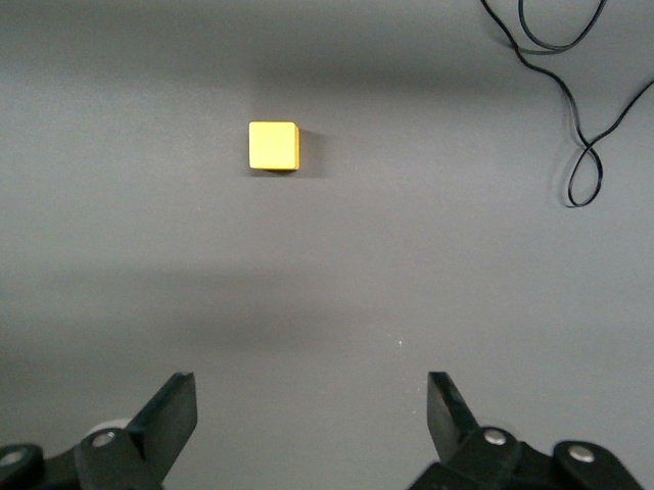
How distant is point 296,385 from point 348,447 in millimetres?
117

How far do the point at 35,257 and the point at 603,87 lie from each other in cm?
73.8

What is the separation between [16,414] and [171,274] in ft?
1.02

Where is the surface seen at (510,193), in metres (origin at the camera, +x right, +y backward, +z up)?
(0.222, -0.484, 0.065)

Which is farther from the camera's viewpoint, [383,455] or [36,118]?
[383,455]

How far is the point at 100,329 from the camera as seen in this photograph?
20.74 inches

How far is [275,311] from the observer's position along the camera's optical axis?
0.52 m

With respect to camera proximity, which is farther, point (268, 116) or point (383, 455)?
point (383, 455)

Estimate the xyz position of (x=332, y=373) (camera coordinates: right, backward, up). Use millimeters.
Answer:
(4, -529, -170)

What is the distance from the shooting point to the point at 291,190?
0.49m

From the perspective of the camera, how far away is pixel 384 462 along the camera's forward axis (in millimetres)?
550

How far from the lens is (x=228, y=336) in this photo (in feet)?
1.72

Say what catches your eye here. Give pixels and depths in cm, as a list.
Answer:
- block (274, 147): 42.9 cm

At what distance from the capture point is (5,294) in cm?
52.2

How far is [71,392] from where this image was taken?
54.3cm

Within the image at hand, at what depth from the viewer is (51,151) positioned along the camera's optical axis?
1.604 ft

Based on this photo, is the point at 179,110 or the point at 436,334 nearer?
the point at 179,110

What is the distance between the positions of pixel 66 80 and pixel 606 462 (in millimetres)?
597
